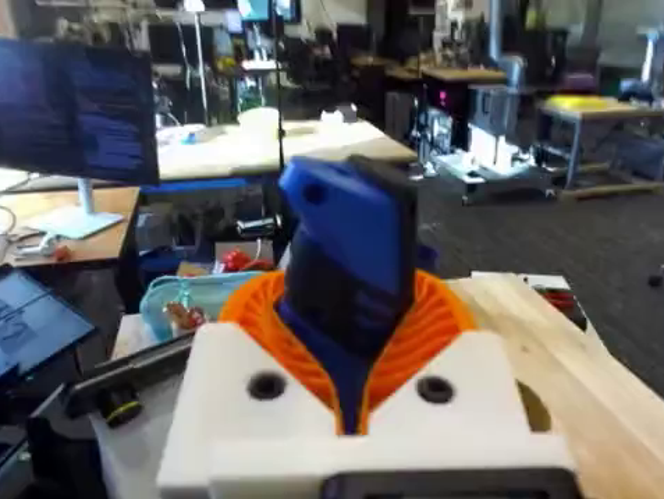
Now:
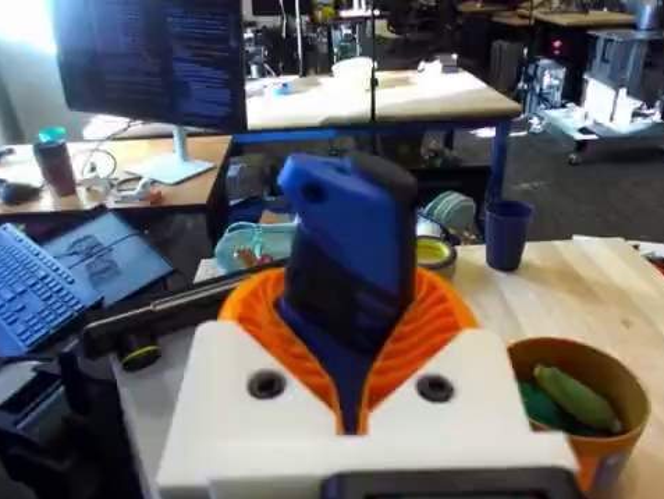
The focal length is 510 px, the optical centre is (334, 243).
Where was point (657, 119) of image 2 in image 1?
[532, 163]
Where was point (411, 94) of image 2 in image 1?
[316, 142]
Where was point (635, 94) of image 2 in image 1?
[512, 141]
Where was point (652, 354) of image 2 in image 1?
[548, 375]
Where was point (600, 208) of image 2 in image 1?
[491, 244]
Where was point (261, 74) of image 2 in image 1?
[165, 123]
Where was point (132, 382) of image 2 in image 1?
[113, 440]
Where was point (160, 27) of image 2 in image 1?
[66, 80]
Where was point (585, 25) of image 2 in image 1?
[465, 80]
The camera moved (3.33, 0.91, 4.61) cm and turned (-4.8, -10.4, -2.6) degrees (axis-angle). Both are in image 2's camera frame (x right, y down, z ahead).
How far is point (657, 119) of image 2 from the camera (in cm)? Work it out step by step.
In image 1: (532, 163)
Lens distortion: small
Corrected for the turn = (532, 163) rotated by (4.8, 10.4, 2.6) degrees = (658, 121)
Shift in y = 121 − 119 = 2 px, too small to triangulate
Estimated depth ≈ 404.1 cm
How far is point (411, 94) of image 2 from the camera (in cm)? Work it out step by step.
In image 1: (316, 142)
Lens distortion: small
Corrected for the turn = (316, 142) rotated by (4.8, 10.4, 2.6) degrees = (416, 97)
Shift in x = 416 − 411 = 5 px, too small to triangulate
Estimated depth ≈ 255.2 cm
